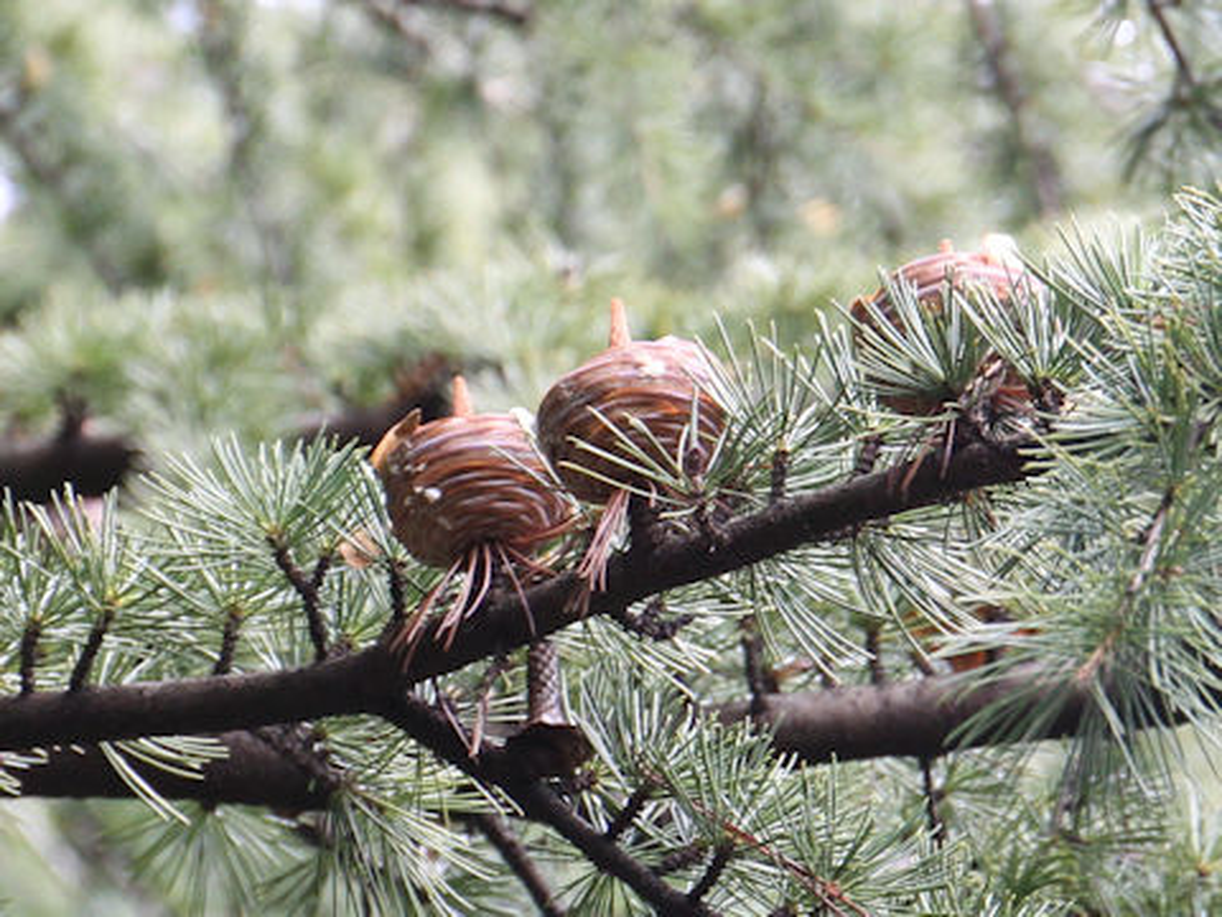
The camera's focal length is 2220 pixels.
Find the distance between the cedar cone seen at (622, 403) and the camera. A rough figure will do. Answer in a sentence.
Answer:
The camera is 61 centimetres from the cedar cone seen at (622, 403).
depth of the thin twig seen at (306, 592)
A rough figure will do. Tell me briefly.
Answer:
Roughly 66 centimetres.
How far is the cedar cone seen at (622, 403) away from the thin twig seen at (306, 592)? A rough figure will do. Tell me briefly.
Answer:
Approximately 12 centimetres.
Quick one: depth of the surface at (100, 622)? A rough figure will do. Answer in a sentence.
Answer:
It's roughly 67 centimetres from the lens.
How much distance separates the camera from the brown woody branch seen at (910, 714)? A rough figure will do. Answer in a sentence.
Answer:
The brown woody branch seen at (910, 714) sits about 79 centimetres away.
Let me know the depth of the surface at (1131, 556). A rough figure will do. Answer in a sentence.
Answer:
The depth is 55 centimetres.
